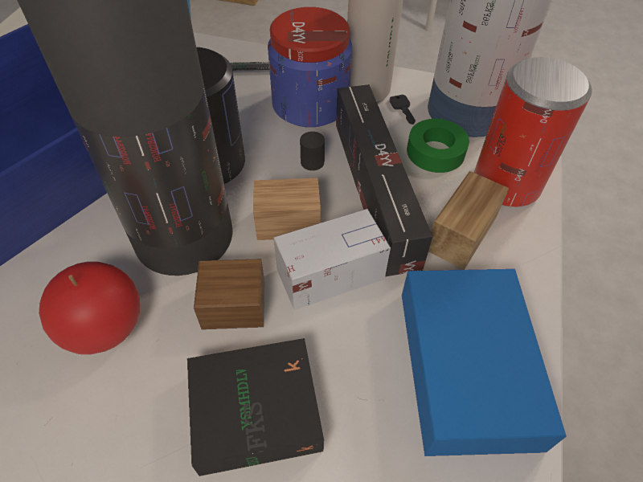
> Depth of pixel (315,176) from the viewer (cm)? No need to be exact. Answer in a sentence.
Looking through the camera, pixel (315,176) is about 52 cm away.
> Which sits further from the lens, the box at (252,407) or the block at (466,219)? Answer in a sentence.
Between the box at (252,407) and the block at (466,219), the one that lies farther from the camera is the block.
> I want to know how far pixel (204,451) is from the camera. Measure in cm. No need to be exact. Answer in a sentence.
Judging by eye, pixel (204,451) is 33 cm from the camera.
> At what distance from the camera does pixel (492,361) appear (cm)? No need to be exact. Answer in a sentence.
Judging by eye, pixel (492,361) is 36 cm from the camera.
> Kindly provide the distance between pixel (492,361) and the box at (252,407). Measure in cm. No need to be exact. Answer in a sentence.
Measured in 3D, the distance from pixel (492,361) to the box at (252,407) is 17 cm.
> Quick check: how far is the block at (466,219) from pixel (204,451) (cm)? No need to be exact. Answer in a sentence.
The distance of the block at (466,219) from pixel (204,451) is about 26 cm.
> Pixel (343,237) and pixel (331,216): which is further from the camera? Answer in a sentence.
Seen from the camera, of pixel (343,237) and pixel (331,216) the further one is pixel (331,216).
